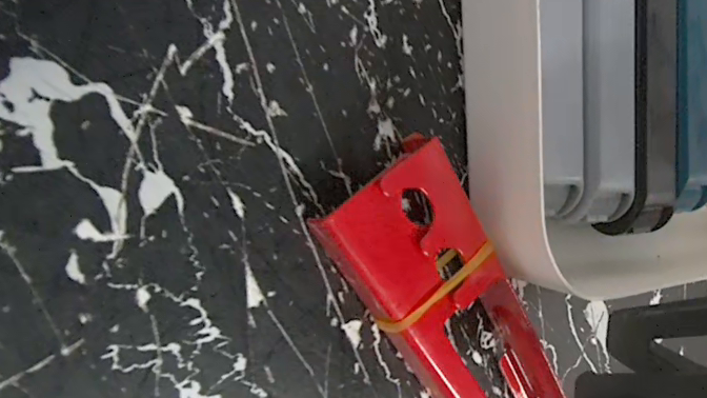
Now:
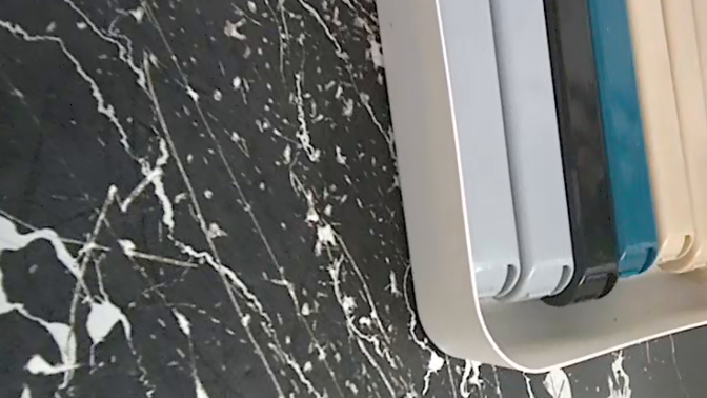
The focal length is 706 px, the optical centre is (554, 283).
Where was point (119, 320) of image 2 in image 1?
[172, 193]
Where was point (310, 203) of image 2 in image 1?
[373, 93]
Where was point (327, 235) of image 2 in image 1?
[387, 129]
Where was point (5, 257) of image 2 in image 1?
[57, 108]
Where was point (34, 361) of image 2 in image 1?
[82, 226]
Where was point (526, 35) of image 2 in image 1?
out of view
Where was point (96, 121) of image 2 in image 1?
out of view
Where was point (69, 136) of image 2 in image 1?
out of view
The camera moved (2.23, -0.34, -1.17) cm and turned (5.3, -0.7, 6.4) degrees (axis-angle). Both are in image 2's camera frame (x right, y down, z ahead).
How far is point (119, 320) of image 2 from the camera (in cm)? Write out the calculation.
In image 1: (172, 193)
Lens distortion: small
Without the rotation = (172, 193) rotated by (-5.3, 0.7, -6.4) degrees = (181, 301)
Parallax in x = 181 - 119 = 62 px
Pixels from centre = 181 - 554 = -373 px
Depth = (focal length · move right - pixels from centre · move ahead) / parallax = (706 · 2.23 - (-373) · (-1.17)) / 62 = (1574.38 - 436.41) / 62 = 1137.97 / 62 = 18.4 cm
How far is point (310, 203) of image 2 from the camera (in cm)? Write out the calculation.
In image 1: (373, 93)
Lens distortion: small, but non-square pixels can throw off triangulation
Depth ≈ 22.8 cm
